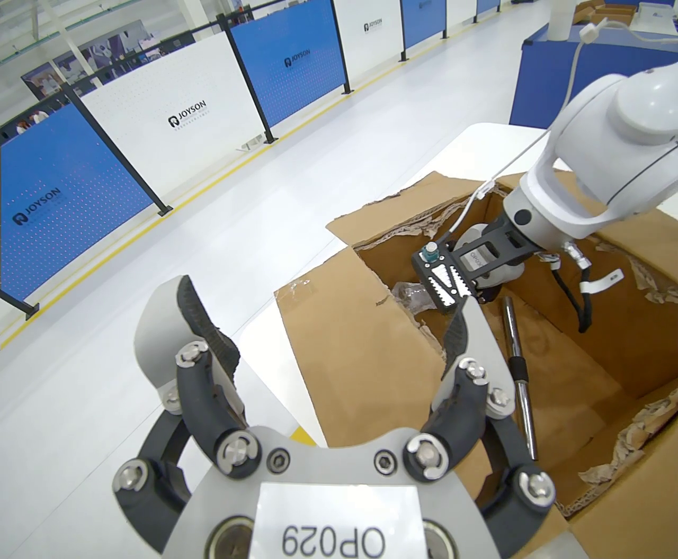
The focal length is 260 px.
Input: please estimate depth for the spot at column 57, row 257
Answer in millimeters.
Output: 1960 mm
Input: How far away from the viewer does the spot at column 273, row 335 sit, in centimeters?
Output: 46.3 cm
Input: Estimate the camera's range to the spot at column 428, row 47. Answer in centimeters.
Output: 370.6 cm
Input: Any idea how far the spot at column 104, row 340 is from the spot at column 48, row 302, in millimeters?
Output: 1030 mm
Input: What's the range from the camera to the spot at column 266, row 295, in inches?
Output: 55.9 in
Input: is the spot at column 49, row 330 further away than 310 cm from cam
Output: no
